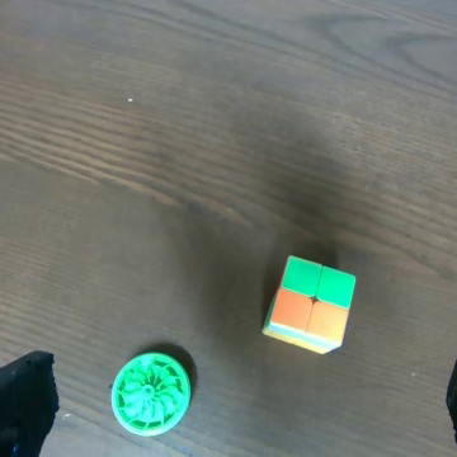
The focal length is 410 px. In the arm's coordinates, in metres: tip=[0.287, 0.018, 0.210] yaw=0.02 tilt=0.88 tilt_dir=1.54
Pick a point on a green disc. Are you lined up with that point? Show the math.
Green disc: at (151, 382)
Going straight down, the gripper lands at: (222, 399)
Error right in the picture: about -0.048 m
Error up in the picture: about 0.010 m
Picture right, in the arm's axes = (cos(yaw), sin(yaw)) = (cos(0.02), sin(0.02)) = (1.000, 0.020)
Picture up, in the arm's axes = (-sin(yaw), cos(yaw)) = (-0.020, 1.000)
Move = error right * picture right + error up * picture up = -0.048 * (1.000, 0.020) + 0.010 * (-0.020, 1.000) = (-0.048, 0.009) m
Goal = tip + move = (0.287, 0.018) + (-0.048, 0.009) = (0.239, 0.027) m
Distance to move = sqrt((-0.048)^2 + 0.009^2) = 0.049 m
Lined up (within 0.02 m)? 0.049 >= 0.02, so no
